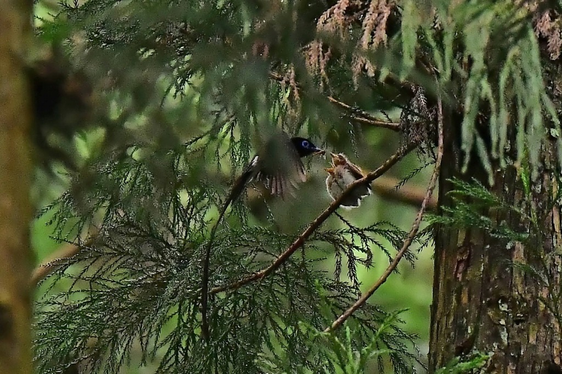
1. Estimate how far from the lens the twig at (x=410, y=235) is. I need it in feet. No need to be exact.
~4ft.
